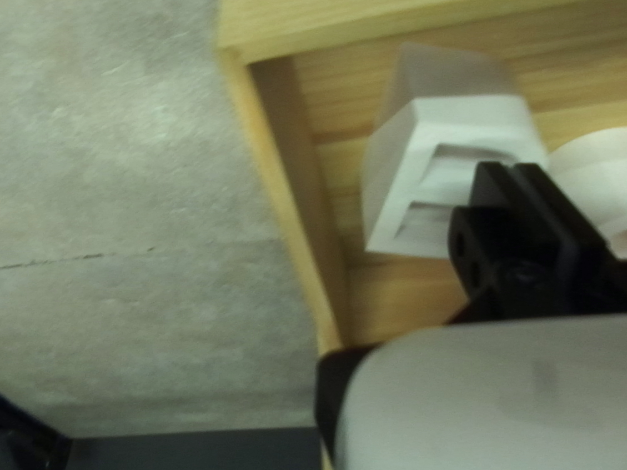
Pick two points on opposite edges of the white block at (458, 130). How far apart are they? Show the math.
True size ≈ 7.3 cm
Edge pixels: (442, 258), (469, 51)
Size in pixels = sqrt((469 - 442)^2 + (258 - 51)^2) = 209 px
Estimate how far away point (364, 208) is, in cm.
22.3
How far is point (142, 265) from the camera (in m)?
0.329
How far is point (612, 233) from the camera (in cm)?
20.4
